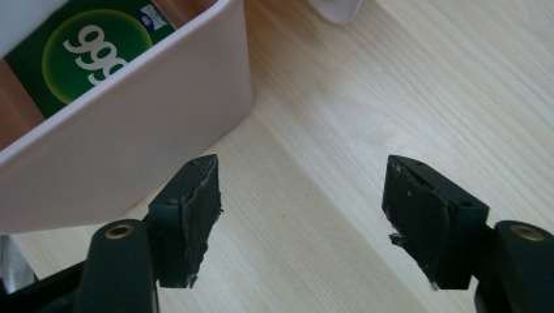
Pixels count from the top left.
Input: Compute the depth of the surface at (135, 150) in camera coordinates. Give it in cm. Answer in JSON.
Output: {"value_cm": 13.3}
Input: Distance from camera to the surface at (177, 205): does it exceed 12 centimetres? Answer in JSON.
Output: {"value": false}
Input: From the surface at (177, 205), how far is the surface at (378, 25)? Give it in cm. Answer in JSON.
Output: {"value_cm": 23.0}
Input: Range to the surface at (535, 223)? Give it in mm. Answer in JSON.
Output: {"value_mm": 206}
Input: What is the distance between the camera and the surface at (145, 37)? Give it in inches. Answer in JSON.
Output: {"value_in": 5.6}
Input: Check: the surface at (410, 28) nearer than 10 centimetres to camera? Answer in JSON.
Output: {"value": false}
